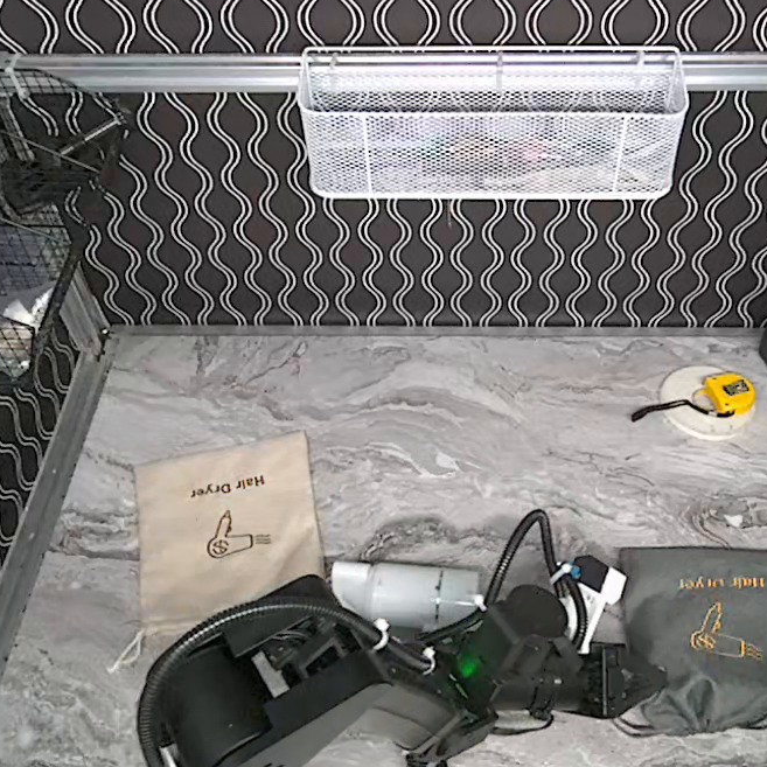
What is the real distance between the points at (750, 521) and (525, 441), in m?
0.288
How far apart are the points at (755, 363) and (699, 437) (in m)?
0.162
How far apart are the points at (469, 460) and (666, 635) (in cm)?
32.8
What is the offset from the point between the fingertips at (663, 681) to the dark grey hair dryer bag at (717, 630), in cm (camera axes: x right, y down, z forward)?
6.1, -4.3, 2.7
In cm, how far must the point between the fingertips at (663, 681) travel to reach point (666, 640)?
4.9
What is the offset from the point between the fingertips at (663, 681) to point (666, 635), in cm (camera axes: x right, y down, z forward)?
1.3, -3.4, 4.5
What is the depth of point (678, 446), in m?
1.113
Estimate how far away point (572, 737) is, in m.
0.878
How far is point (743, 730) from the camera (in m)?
0.863
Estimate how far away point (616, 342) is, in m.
1.222
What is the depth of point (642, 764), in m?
0.862
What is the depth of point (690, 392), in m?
1.151
